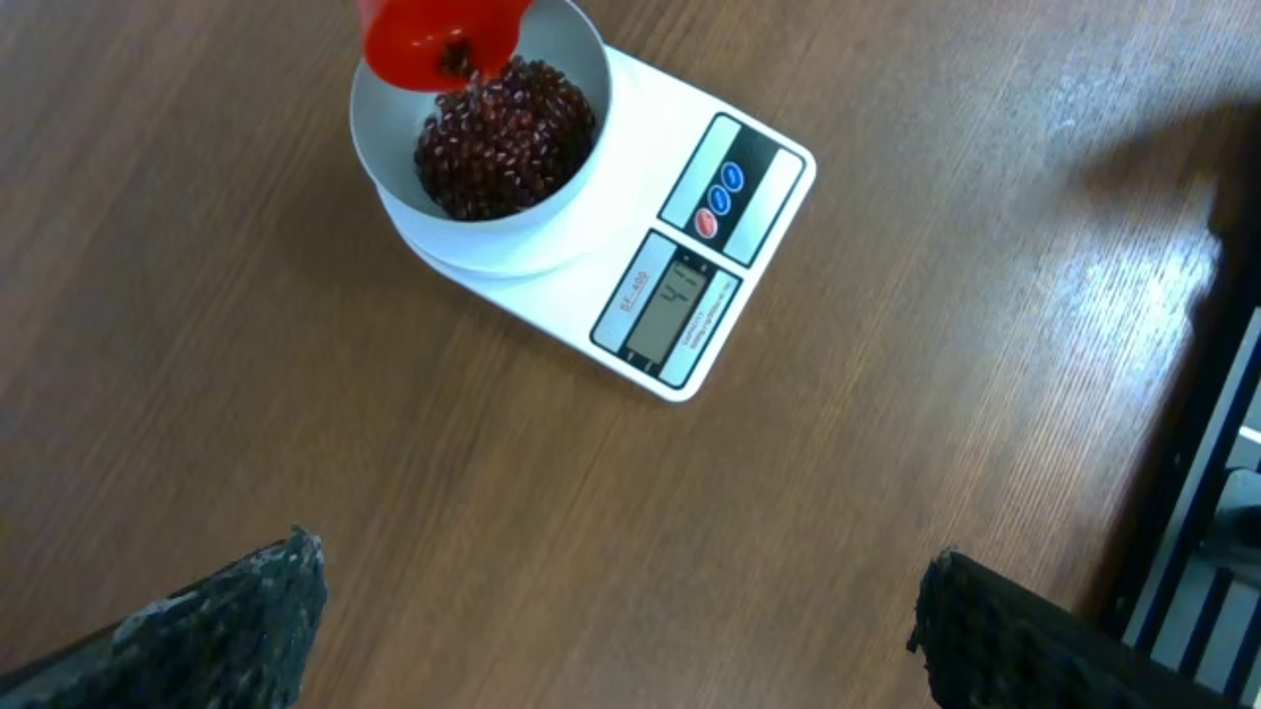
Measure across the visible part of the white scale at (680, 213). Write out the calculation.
Real span ≈ 15.4 cm
Opposite edges: (523, 320), (661, 72)
Span in pixels = √((661 − 523)² + (320 − 72)²) = 284 px
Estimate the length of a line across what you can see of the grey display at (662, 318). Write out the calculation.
Real span ≈ 5.2 cm
Opposite edges: (642, 355), (690, 270)
Span in pixels = √((690 − 642)² + (355 − 270)²) = 98 px
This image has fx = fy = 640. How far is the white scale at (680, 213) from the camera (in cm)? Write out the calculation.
Distance = focal length × real span / span in pixels = 640 × 15.4 / 284 = 34.7 cm
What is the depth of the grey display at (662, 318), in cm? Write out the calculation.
Distance = focal length × real span / span in pixels = 640 × 5.2 / 98 = 34.0 cm
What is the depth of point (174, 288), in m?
0.378
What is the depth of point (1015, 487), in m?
0.325
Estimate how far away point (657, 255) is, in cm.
33.5
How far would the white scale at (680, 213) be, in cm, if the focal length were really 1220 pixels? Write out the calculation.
Distance = focal length × real span / span in pixels = 1220 × 15.4 / 284 = 66.2 cm
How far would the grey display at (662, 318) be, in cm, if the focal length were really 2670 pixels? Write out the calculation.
Distance = focal length × real span / span in pixels = 2670 × 5.2 / 98 = 141.7 cm
